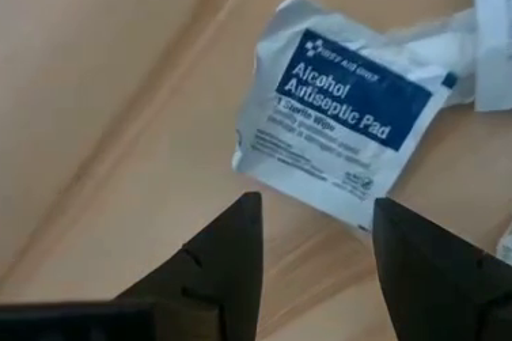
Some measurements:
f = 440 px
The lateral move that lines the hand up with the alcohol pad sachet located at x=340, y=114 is 0.5 cm to the right.
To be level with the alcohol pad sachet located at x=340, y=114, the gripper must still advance 1.5 cm.
